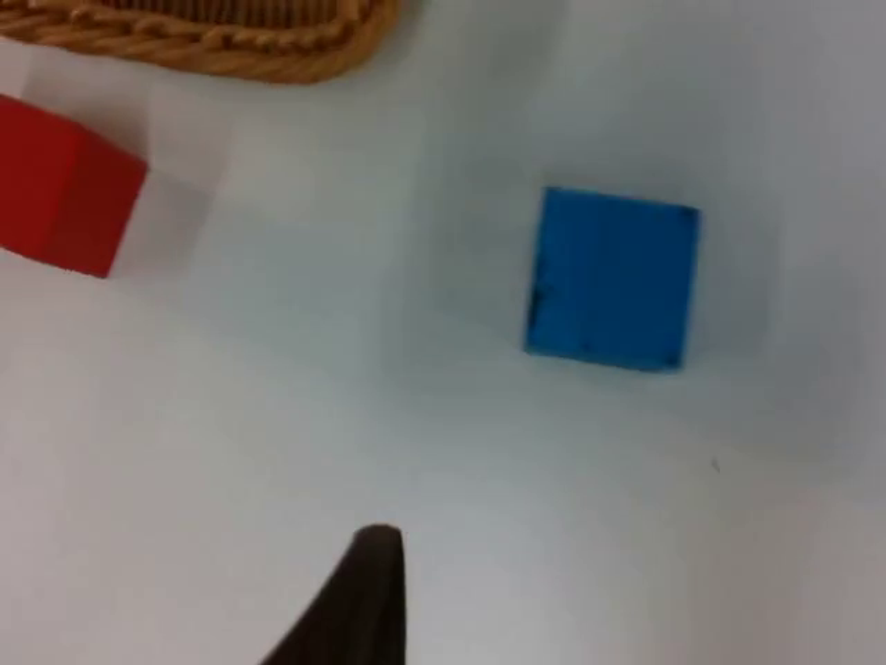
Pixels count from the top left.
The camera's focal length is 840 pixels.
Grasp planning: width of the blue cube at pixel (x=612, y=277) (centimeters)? 4.9 cm.
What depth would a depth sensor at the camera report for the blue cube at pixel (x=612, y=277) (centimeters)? 26.2 cm.
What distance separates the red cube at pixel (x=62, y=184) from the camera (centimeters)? 28.1 cm.
